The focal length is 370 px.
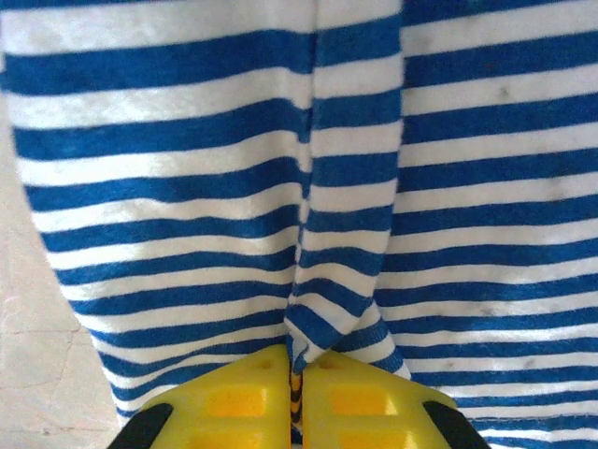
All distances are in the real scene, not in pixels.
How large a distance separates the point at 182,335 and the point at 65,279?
0.029 meters

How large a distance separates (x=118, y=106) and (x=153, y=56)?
0.011m

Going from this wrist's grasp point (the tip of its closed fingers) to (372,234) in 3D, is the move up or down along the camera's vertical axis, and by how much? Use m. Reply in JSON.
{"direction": "up", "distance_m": 0.033}

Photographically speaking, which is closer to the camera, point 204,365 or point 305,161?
point 305,161

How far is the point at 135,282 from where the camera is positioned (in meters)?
0.081

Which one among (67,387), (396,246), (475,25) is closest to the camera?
(475,25)

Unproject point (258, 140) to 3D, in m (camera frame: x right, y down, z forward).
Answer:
(-0.007, -0.016, 0.070)

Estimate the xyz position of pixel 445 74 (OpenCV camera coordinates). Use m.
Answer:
(0.027, -0.027, 0.065)

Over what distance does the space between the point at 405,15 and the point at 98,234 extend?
71 millimetres

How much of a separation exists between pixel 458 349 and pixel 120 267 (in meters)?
0.085

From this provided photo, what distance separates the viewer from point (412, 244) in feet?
0.270

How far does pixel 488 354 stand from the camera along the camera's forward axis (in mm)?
95

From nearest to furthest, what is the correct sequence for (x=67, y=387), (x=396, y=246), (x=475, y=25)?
(x=475, y=25), (x=396, y=246), (x=67, y=387)

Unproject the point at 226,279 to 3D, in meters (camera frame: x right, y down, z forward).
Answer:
(-0.015, 0.012, 0.084)

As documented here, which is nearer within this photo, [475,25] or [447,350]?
[475,25]

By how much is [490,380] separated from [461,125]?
0.072 metres

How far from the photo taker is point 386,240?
76 mm

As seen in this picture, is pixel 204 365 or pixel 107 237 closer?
pixel 107 237

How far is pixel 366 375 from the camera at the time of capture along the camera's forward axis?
2.88 inches

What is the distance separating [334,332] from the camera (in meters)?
0.083

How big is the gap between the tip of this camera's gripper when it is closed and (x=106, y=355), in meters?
0.049

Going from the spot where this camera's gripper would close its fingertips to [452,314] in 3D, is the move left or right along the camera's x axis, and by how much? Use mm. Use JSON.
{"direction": "right", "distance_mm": 39}

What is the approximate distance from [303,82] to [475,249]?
2.05 inches

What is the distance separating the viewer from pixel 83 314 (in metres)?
0.086

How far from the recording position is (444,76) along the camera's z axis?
2.57 inches

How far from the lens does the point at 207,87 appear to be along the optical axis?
65 mm

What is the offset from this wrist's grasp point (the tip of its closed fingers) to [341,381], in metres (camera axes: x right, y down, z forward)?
(0.009, -0.005, -0.021)
